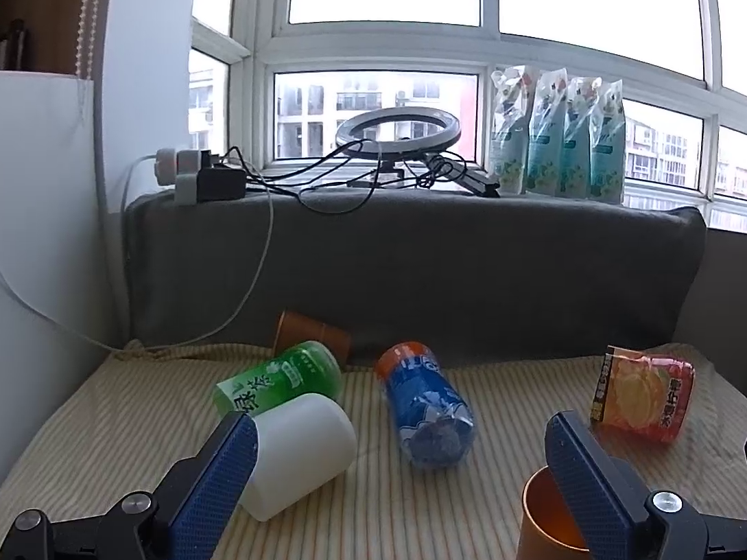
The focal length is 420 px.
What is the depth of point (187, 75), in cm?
66.9
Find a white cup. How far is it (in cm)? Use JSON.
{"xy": [300, 456], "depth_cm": 27.6}
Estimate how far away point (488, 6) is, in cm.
104.0
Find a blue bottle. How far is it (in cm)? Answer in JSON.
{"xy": [426, 415], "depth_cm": 31.8}
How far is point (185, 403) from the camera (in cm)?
40.0
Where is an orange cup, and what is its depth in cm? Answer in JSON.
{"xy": [547, 552], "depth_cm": 17.5}
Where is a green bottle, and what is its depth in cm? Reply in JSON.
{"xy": [279, 377], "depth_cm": 36.5}
